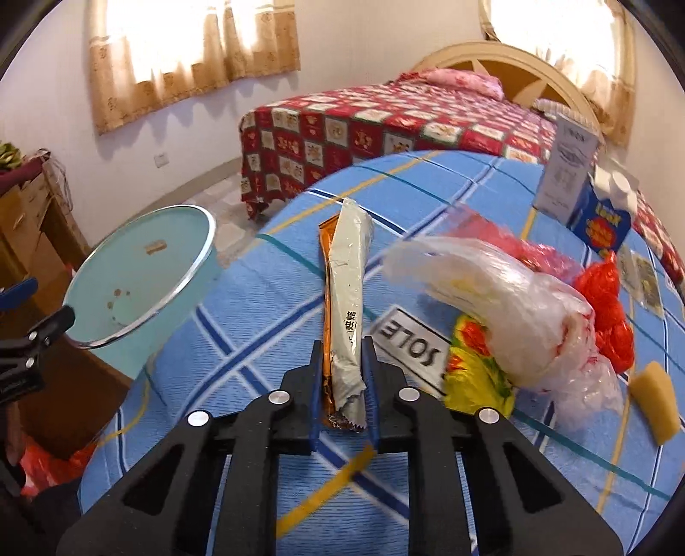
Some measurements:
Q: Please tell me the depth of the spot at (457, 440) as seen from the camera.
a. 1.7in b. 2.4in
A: b
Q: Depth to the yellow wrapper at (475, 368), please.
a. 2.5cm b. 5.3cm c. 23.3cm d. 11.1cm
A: d
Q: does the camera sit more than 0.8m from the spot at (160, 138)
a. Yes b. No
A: a
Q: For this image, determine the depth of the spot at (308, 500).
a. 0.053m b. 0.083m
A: b
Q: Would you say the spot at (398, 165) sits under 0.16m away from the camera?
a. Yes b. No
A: b
